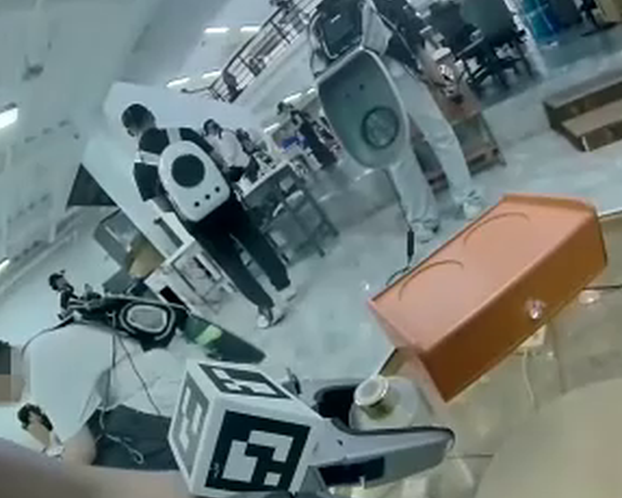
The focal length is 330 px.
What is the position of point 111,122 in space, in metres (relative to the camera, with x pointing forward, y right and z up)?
(3.527, -2.287, 1.597)

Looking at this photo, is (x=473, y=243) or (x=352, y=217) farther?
(x=352, y=217)

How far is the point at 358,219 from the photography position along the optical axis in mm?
2985

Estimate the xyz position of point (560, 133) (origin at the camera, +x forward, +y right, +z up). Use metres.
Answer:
(1.832, 1.543, 0.799)

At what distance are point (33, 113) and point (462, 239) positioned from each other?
411.6 centimetres

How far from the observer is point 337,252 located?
8.443 ft

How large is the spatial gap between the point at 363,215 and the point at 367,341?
179.7 centimetres

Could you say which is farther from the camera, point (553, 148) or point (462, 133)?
point (462, 133)

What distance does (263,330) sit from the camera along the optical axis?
218.0 cm

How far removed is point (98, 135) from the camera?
3456 millimetres

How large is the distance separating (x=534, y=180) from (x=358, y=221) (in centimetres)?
153.5

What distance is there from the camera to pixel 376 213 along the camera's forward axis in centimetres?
279.1

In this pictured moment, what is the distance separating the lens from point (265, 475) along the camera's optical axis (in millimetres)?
152

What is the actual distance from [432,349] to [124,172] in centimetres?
425.3

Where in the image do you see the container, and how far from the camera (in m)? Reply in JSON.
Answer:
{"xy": [373, 399], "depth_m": 0.239}

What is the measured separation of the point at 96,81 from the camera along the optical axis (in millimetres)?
3165

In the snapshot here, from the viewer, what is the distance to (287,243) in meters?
3.17

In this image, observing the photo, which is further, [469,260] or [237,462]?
[469,260]
